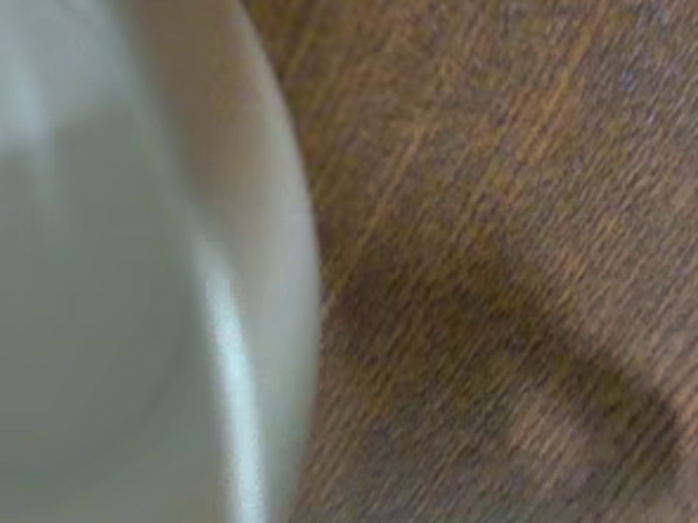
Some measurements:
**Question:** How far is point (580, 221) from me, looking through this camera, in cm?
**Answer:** around 10.7 centimetres

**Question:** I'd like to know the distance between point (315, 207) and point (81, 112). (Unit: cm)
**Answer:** around 4.1 centimetres

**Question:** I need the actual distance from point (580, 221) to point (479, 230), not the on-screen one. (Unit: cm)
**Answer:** around 1.4 centimetres

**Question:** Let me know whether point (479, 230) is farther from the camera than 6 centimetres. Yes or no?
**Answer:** yes

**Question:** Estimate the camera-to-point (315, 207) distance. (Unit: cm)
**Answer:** around 11.7 centimetres

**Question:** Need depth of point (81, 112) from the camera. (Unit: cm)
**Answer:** around 12.1 centimetres

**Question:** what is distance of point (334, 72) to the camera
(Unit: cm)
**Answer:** around 11.0 centimetres

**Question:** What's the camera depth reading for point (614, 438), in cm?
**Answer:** around 11.4 centimetres

